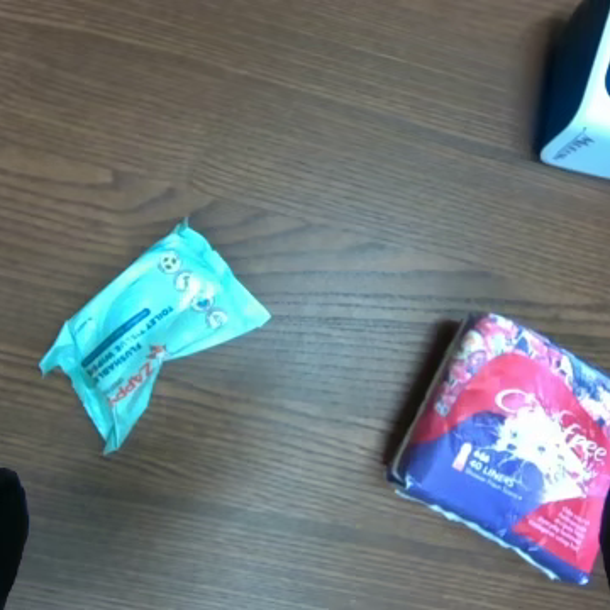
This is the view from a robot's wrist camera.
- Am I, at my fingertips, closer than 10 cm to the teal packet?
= No
